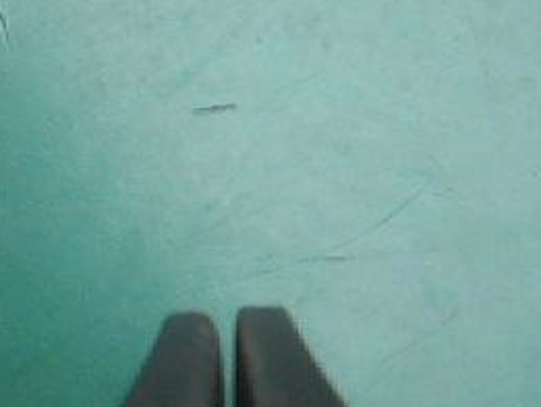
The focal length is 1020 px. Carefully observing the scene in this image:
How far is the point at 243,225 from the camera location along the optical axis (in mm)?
213

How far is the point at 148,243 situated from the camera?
0.211 metres

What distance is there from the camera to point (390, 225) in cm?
21.6

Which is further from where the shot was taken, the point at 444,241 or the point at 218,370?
the point at 444,241

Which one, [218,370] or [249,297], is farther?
[249,297]

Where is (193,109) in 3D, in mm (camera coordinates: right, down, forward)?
(-16, -20, 216)

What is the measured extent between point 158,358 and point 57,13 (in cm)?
13.1

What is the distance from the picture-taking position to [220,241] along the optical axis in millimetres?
212

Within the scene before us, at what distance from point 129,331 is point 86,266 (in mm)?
16

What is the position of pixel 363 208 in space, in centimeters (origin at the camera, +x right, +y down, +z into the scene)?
(1.9, 0.1, 21.6)

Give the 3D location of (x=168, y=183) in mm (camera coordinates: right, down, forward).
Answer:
(-21, -4, 213)

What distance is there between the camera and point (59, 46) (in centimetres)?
21.6

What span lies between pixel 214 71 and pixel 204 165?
0.021 m

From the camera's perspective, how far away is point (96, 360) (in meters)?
0.207

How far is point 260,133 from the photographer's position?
21.6cm

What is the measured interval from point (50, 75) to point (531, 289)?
109 millimetres

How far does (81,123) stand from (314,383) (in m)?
0.127

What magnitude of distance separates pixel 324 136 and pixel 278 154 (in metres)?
0.011

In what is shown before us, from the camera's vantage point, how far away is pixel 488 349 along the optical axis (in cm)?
21.3

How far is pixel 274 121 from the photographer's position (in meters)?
0.217
